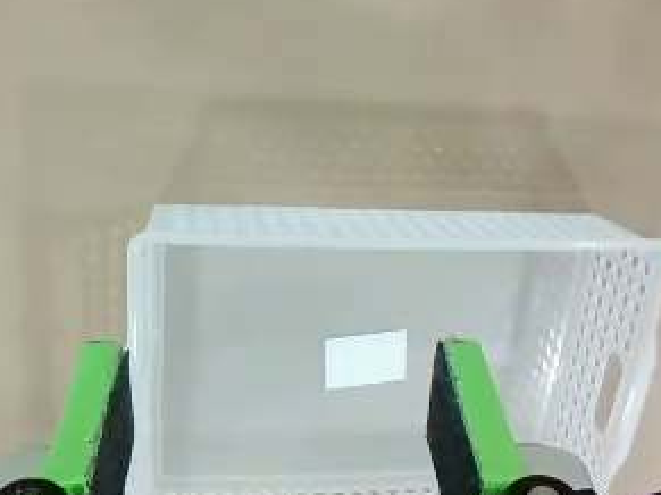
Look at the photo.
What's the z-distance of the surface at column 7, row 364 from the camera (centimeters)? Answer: The depth is 45.1 cm.
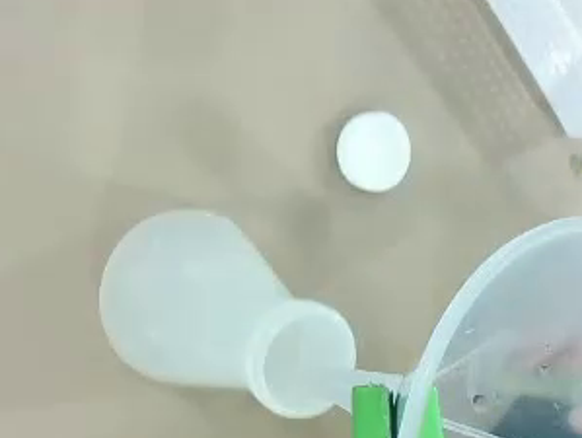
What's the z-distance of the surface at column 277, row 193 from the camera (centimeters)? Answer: The depth is 45.3 cm.
